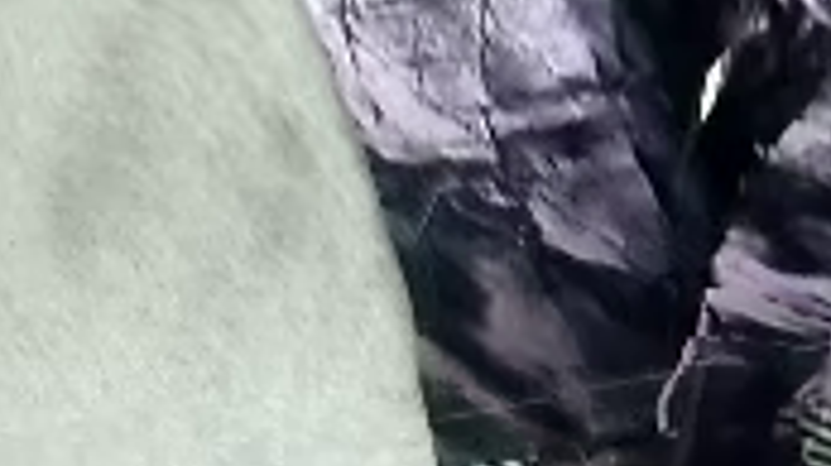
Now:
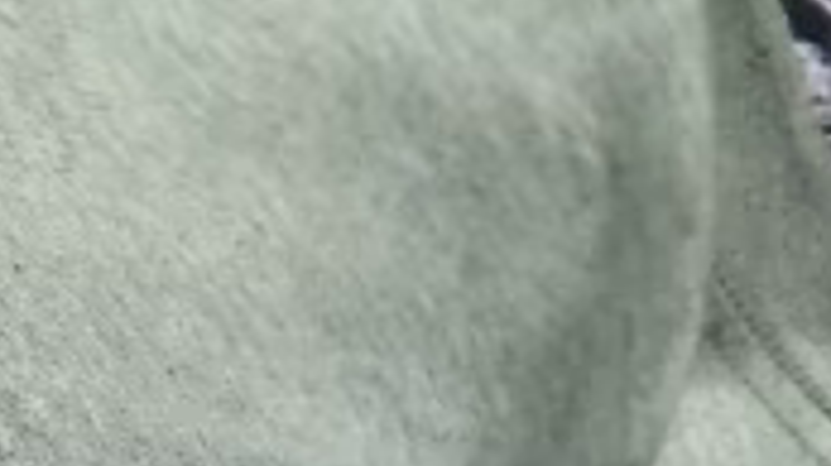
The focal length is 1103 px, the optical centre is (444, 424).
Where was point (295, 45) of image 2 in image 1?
out of view
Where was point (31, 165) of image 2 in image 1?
out of view
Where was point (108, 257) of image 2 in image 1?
out of view
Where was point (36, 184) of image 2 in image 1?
out of view
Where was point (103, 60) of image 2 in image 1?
out of view
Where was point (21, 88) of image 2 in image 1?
out of view
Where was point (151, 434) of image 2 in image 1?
out of view
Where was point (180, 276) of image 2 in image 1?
out of view
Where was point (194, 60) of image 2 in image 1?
out of view
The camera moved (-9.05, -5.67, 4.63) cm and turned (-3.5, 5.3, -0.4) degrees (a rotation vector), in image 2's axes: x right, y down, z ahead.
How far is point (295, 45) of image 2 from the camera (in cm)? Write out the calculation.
Match in image 1: out of view, so can't triangulate
Estimated depth ≈ 15.9 cm
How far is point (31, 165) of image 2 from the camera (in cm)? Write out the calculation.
Match in image 1: out of view, so can't triangulate
Estimated depth ≈ 17.7 cm
